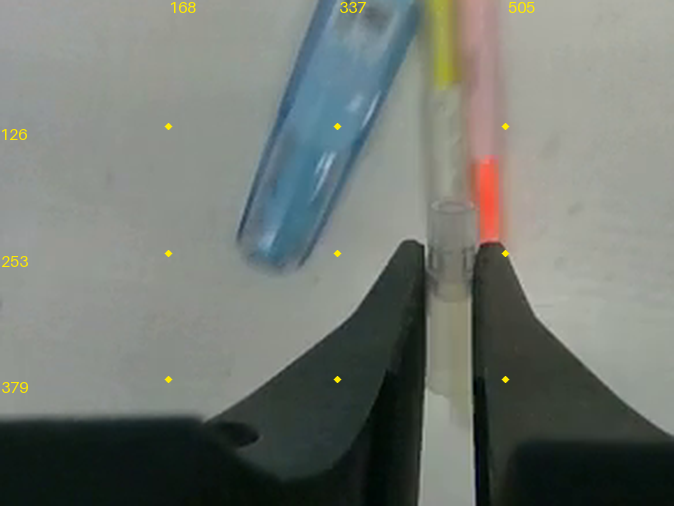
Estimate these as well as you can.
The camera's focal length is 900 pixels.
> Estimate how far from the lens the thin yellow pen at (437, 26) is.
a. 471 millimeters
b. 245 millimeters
b
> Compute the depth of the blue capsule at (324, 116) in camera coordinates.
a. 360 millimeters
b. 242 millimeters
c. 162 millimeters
b
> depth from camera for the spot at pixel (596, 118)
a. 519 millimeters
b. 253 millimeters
b
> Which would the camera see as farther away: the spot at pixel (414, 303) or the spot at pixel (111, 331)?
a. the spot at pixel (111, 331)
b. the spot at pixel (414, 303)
a
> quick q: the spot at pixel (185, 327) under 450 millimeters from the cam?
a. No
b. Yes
b
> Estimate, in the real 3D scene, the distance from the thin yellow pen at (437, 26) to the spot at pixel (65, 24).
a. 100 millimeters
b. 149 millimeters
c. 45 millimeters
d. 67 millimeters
a
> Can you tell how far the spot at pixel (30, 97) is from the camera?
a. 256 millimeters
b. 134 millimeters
a
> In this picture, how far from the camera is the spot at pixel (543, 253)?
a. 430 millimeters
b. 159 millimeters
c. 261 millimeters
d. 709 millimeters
c
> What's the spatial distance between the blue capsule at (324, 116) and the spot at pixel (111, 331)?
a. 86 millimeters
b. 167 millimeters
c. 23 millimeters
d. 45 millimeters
a
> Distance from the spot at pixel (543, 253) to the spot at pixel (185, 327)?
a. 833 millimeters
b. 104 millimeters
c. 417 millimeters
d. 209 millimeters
b
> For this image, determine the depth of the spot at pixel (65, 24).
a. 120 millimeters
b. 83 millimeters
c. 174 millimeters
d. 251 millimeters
d
